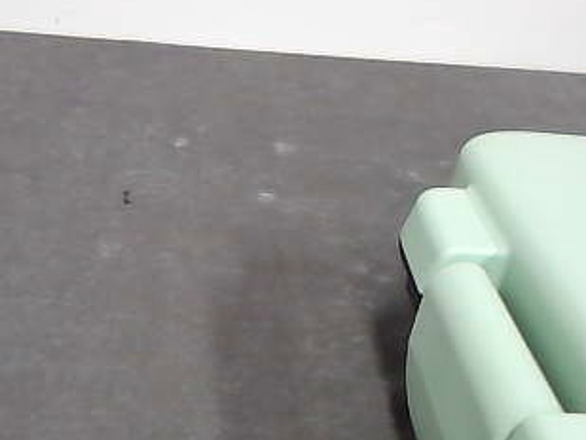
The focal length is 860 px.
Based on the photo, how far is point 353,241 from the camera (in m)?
0.439

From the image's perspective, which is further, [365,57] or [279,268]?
[365,57]

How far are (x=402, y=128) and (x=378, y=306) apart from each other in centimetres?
22.6

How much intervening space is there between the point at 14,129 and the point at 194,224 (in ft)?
0.482

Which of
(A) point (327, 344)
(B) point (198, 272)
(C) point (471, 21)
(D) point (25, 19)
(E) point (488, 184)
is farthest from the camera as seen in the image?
(C) point (471, 21)

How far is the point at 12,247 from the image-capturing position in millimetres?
392

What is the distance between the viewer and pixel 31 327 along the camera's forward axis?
13.41 inches

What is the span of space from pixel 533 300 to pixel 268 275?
0.162m

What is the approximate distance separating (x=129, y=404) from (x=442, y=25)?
49.4 centimetres

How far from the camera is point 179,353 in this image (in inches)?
13.30

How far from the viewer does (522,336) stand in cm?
26.0

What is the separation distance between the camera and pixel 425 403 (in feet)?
0.903

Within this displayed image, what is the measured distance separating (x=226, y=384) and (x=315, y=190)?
0.184 metres

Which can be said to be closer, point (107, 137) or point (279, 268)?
point (279, 268)

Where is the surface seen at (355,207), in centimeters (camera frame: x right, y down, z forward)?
(3.4, -0.6, 47.3)

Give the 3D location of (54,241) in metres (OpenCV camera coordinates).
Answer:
(-0.113, 0.010, 0.402)

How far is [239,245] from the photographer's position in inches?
16.57

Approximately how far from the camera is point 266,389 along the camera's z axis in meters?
0.325

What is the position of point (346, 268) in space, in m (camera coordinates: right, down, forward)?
(0.026, 0.023, 0.414)

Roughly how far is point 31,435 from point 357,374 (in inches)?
5.02

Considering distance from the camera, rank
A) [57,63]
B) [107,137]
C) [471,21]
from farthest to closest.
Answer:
[471,21] → [57,63] → [107,137]

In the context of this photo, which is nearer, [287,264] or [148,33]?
[287,264]

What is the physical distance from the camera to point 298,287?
393 millimetres
